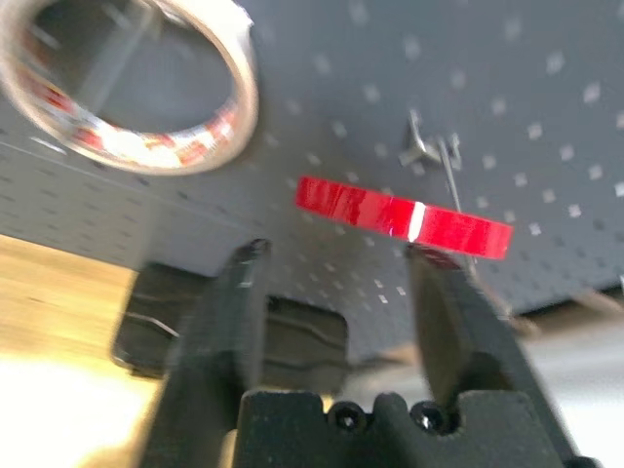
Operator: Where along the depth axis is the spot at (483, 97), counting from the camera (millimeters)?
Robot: roughly 168 millimeters
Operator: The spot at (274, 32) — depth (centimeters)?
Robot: roughly 14.8 centimeters
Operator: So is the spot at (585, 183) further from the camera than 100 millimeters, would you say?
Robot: yes
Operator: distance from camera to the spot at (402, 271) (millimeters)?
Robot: roughly 311 millimeters
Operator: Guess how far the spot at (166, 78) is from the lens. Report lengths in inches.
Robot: roughly 6.4 inches
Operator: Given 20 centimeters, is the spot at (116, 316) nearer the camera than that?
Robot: no
